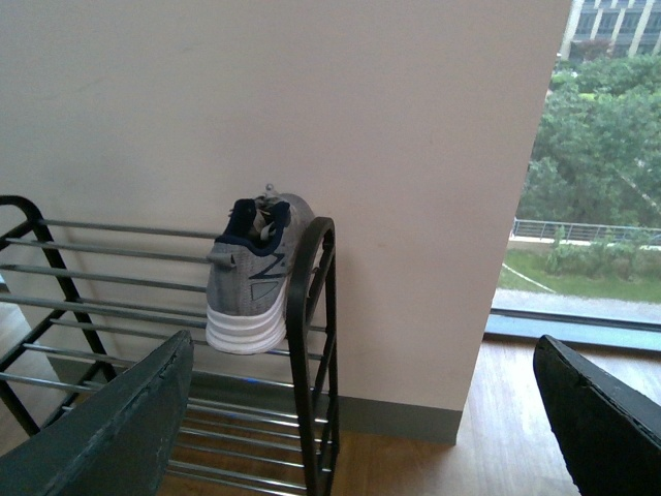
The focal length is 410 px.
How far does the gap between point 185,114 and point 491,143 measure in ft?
1.259

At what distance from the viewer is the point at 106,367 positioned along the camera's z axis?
30.28 inches

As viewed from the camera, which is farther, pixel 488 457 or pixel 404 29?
pixel 488 457

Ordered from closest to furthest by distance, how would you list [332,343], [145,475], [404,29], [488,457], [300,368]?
[145,475]
[300,368]
[404,29]
[332,343]
[488,457]

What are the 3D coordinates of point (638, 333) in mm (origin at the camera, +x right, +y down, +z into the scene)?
(708, 185, 935)

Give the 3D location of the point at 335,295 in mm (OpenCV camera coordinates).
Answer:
(6, 59, 579)

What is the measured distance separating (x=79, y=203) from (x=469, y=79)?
1.896ft

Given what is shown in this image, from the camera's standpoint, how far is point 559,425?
88 millimetres

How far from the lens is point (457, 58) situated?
0.449m

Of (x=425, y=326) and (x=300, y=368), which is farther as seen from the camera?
(x=425, y=326)

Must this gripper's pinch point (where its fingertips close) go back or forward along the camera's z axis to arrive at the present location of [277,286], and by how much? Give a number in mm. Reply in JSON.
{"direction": "forward", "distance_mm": 286}

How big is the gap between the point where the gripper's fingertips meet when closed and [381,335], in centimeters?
59.5

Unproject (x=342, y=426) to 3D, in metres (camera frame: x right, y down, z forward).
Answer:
(0.024, 0.349, 0.826)

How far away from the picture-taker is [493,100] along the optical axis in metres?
0.465

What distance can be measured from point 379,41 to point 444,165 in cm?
16.3

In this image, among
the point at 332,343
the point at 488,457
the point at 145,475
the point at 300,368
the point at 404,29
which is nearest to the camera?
the point at 145,475

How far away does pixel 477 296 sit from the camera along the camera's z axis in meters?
0.606

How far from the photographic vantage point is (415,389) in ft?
2.536

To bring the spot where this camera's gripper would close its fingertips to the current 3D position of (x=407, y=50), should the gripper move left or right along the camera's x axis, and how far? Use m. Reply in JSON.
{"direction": "right", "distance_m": 0.077}

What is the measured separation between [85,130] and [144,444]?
611 millimetres

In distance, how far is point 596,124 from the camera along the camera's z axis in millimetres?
828

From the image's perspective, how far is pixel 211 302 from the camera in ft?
1.270

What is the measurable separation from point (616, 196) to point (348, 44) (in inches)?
29.97

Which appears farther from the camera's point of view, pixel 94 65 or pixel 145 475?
pixel 94 65

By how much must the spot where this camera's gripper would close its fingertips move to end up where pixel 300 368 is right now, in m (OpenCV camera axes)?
(-0.035, 0.078, 0.259)

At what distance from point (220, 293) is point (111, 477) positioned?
0.314 m

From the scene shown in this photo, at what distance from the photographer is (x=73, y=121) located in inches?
22.12
